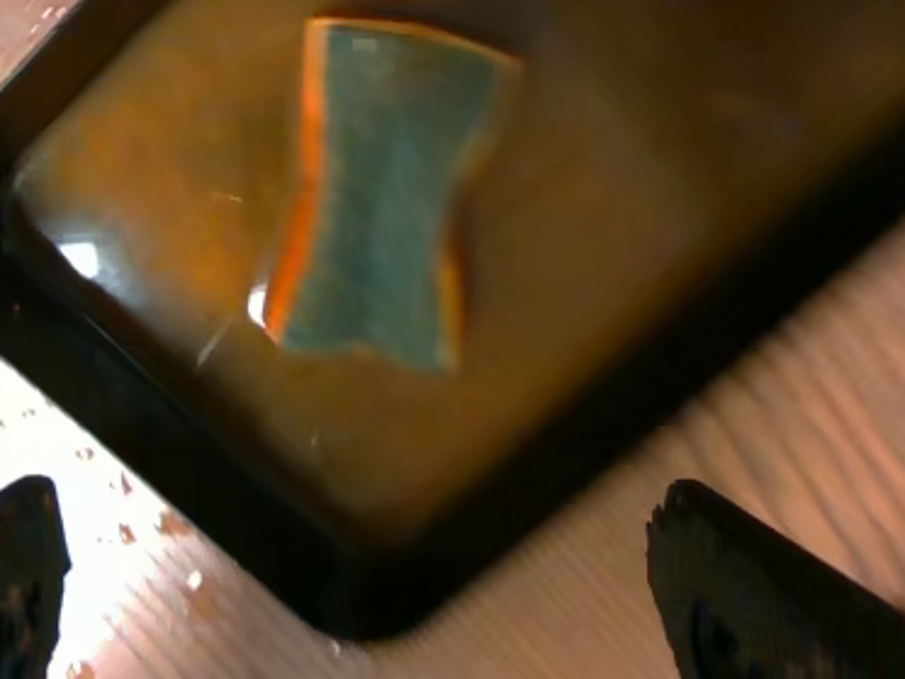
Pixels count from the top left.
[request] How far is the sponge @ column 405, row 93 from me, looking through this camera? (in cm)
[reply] 20.0
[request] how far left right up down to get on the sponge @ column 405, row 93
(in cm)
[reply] right: 1.2, up: 1.8
